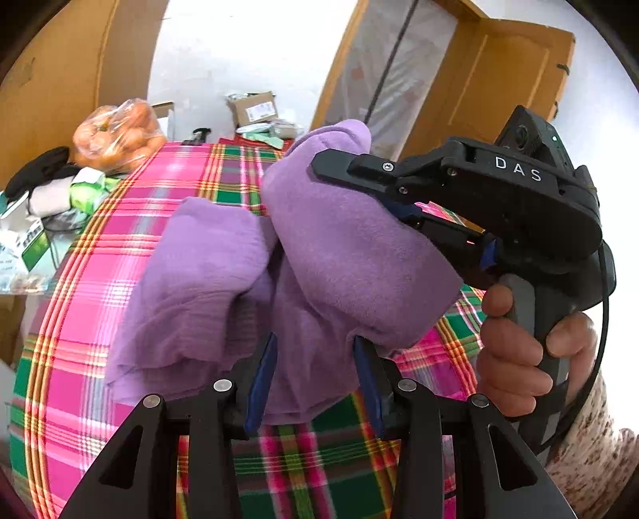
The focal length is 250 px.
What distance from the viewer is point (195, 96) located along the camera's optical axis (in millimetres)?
917

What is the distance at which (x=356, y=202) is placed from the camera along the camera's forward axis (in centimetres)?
11.3

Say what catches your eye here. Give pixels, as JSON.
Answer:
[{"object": "wooden door", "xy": [499, 80]}, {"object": "purple garment", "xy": [224, 280]}]

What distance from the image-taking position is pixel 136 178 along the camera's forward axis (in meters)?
0.30

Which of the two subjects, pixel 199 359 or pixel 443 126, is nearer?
pixel 199 359

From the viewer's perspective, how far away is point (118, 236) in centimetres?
21.1

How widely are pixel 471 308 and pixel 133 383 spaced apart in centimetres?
39.7

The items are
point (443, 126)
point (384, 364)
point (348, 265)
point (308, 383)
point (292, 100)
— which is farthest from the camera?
point (443, 126)

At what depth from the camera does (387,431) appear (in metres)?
0.06

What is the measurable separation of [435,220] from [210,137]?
4.540ft

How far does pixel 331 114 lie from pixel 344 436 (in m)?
1.75

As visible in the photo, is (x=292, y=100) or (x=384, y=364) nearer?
(x=384, y=364)

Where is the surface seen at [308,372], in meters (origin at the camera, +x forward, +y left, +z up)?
(0.139, 0.006, -0.059)

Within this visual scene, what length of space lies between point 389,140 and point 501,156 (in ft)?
6.40

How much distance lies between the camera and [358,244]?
112 mm

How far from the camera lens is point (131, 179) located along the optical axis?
0.29 m

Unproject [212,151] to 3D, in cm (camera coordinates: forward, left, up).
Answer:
(43.3, 22.1, 25.9)

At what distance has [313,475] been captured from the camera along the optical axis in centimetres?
12.7
